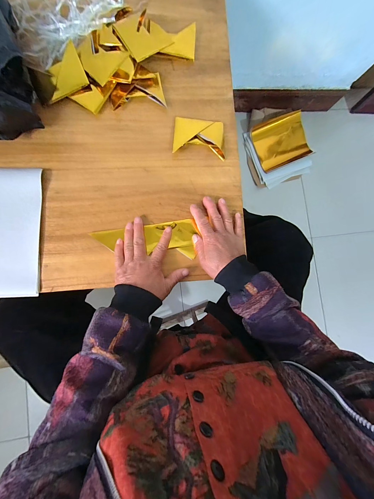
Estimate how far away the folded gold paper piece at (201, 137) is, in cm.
40.3
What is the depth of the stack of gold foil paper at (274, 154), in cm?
91.9
